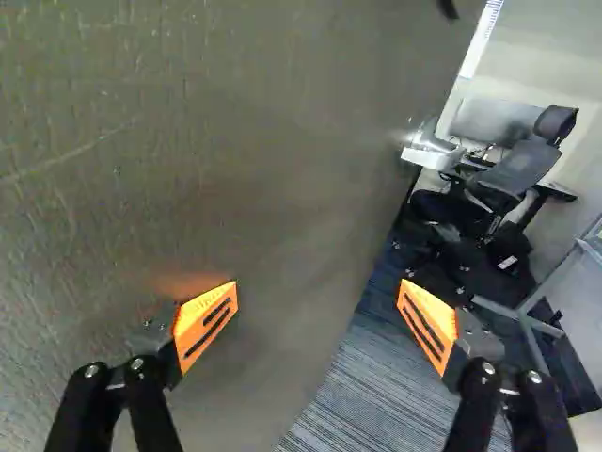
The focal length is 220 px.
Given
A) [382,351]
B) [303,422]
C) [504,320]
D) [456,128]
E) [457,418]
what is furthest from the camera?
[456,128]

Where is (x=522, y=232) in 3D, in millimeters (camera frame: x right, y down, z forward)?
(2166, -24, 2258)

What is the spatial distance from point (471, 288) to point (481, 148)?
1.462 meters

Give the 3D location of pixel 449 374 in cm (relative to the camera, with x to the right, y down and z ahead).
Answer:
(7.4, 7.4, 11.8)

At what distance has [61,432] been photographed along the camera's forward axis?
0.075m

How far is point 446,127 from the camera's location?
2.310 meters

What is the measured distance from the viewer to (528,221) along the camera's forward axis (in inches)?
87.31

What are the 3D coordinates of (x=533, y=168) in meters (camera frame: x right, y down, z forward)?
(1.343, -0.397, 1.322)

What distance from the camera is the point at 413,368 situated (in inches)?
43.54

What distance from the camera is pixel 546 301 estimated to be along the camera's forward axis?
162.8 cm

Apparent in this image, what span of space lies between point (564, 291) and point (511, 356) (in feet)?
2.340

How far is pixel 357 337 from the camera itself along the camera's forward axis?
119.6 cm

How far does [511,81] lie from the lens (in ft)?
6.547

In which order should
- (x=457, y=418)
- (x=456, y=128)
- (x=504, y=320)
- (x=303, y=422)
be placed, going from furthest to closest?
(x=456, y=128) → (x=504, y=320) → (x=303, y=422) → (x=457, y=418)

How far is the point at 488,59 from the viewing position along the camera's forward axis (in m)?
2.011

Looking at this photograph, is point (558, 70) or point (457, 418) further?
point (558, 70)

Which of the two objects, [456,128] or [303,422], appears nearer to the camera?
[303,422]

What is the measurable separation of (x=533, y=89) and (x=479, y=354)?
298.9cm

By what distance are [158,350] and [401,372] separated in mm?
1255

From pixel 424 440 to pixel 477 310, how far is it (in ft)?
3.293

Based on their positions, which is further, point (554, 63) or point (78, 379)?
point (554, 63)

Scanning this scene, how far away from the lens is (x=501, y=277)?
6.370 feet

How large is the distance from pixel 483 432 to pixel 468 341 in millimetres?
45
